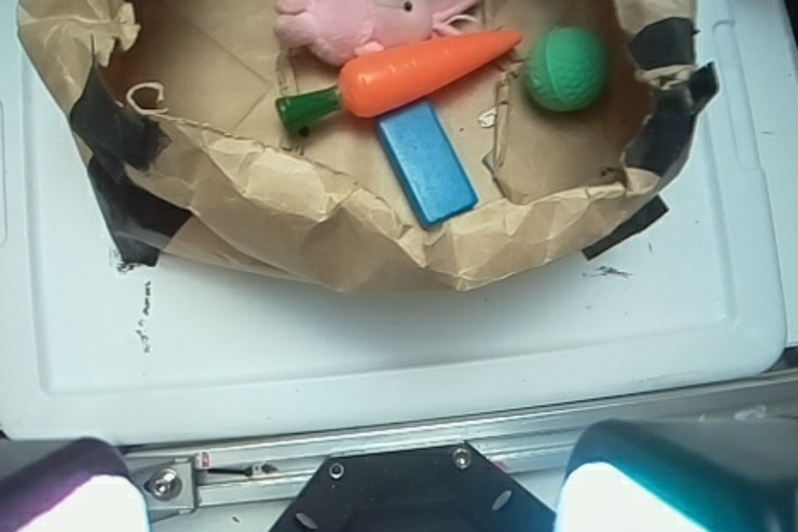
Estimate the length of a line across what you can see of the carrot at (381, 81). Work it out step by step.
Physical span: about 12.3 cm
Opposite edges: (280, 111), (515, 44)
Apparent span = sqrt((515 - 280)^2 + (111 - 44)^2) = 244 px
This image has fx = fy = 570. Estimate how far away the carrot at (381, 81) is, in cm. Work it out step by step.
Distance from the camera = focal length * physical span / apparent span = 570 * 12.3 / 244 = 28.7 cm
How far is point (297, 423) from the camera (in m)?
0.283
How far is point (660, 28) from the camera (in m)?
0.192
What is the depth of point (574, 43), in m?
0.260
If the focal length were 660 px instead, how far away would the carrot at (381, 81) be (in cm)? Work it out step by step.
Distance from the camera = focal length * physical span / apparent span = 660 * 12.3 / 244 = 33.3 cm
